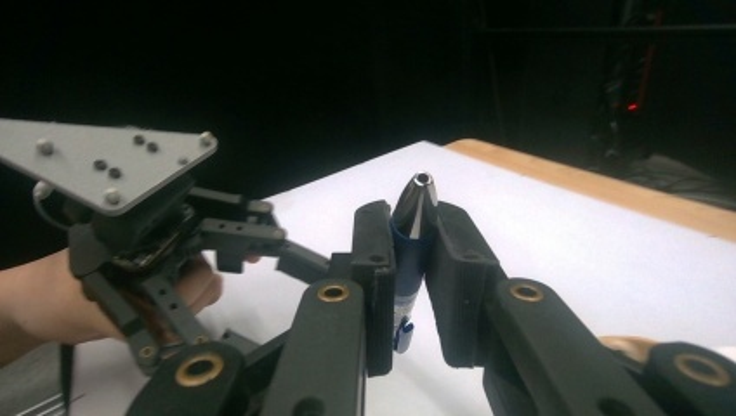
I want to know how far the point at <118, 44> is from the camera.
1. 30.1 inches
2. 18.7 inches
1
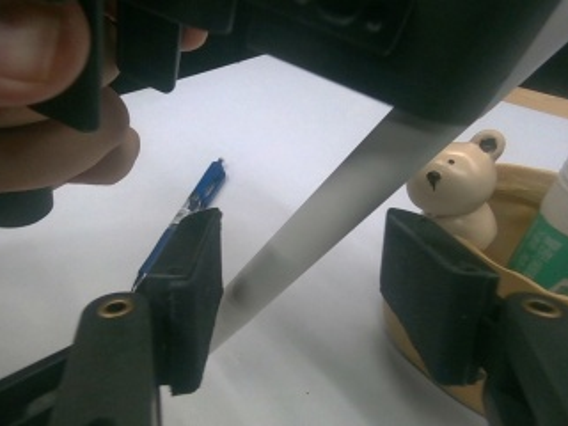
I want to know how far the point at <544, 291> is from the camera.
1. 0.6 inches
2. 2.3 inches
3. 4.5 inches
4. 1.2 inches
3
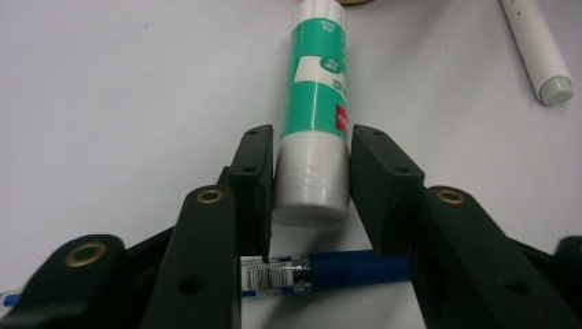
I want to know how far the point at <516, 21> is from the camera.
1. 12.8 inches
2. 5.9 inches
2
